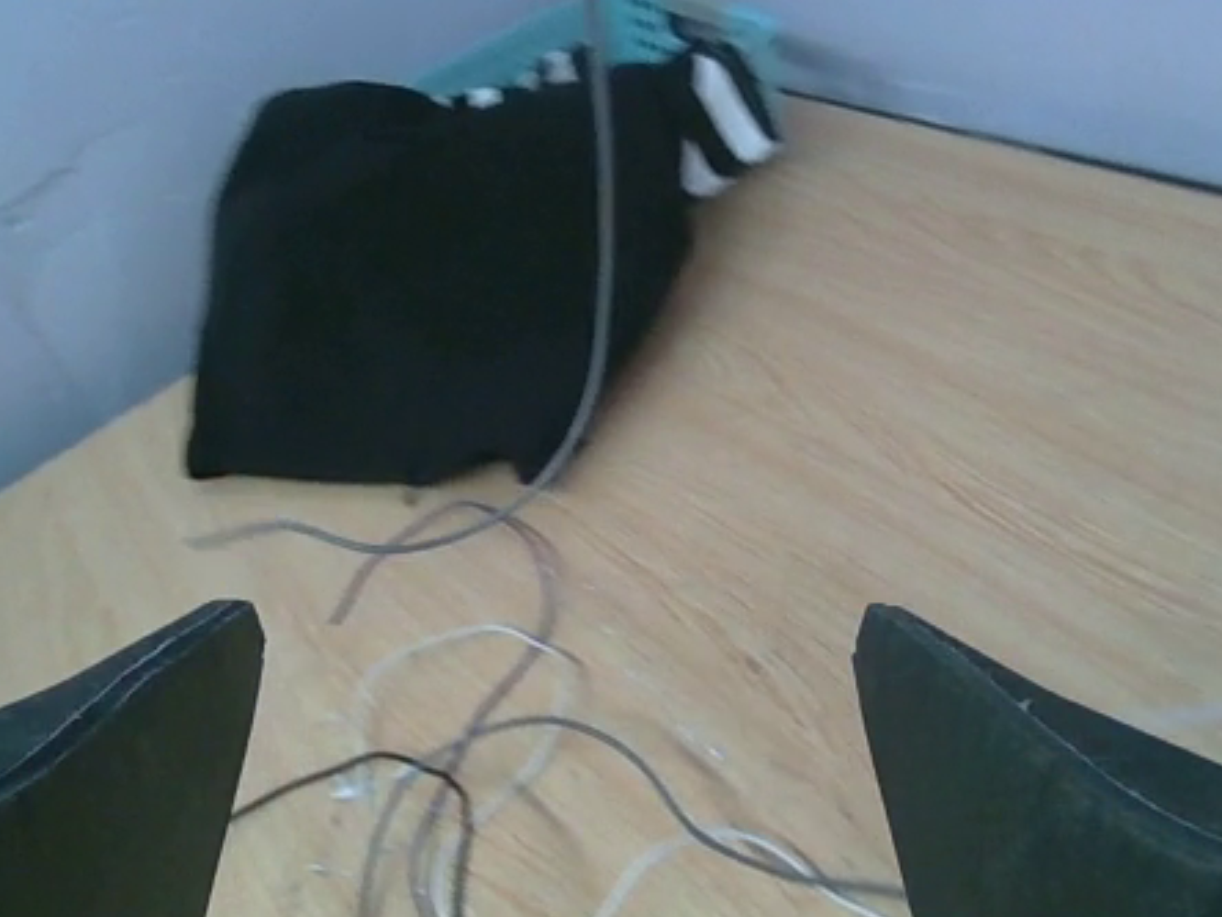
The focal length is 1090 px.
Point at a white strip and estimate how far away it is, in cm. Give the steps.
Pixel: (752, 147)
Opposite edges: (694, 58), (762, 161)
Apparent span = sqrt((762 - 694)^2 + (161 - 58)^2) = 123 px
Real span ≈ 7.3 cm
Depth = focal length * real span / apparent span = 1090 * 7.3 / 123 = 64.7 cm
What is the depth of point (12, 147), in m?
0.665
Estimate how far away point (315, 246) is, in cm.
58.5
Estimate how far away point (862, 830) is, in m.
0.366
